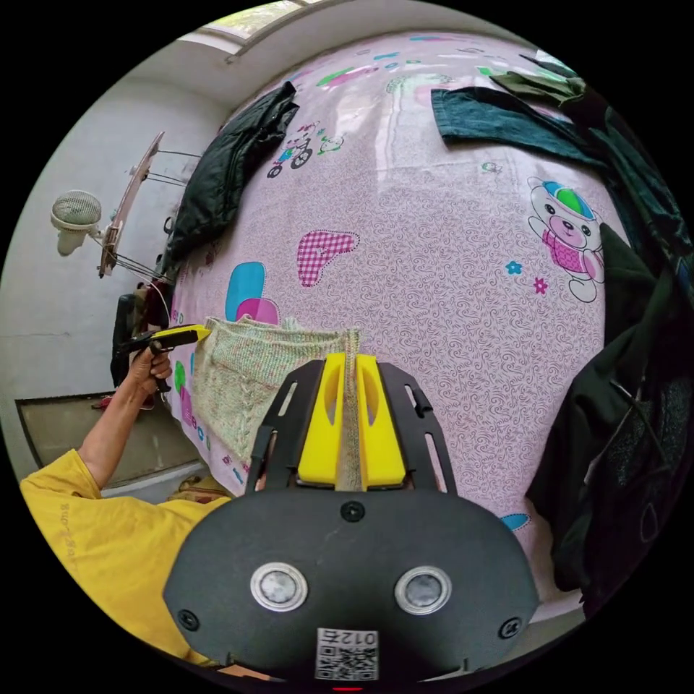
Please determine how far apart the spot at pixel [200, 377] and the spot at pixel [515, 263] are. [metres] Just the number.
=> 0.544
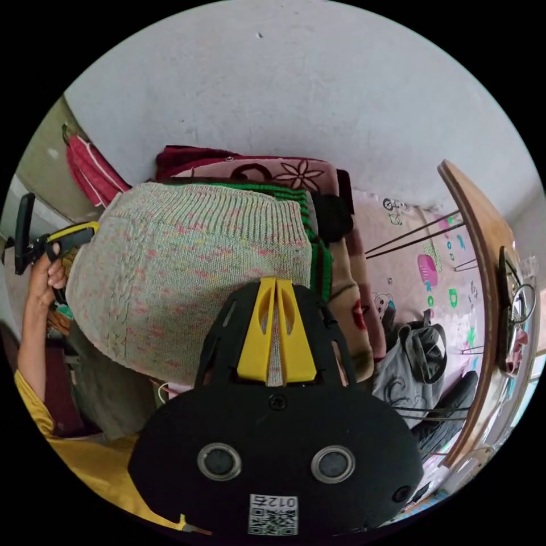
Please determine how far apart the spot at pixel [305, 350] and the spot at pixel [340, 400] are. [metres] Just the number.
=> 0.028
